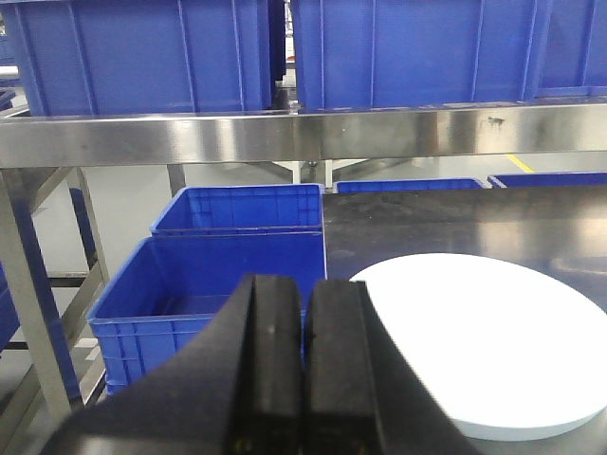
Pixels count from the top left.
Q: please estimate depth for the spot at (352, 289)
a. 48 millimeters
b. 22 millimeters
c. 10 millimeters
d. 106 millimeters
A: d
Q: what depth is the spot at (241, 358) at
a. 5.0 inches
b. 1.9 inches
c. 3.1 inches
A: c
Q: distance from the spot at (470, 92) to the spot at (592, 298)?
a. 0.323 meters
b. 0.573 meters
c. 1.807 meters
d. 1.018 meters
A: a
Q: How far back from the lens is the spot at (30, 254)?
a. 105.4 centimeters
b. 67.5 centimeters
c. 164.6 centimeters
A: b
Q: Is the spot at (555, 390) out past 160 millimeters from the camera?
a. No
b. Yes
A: b
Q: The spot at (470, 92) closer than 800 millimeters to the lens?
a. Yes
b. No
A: a
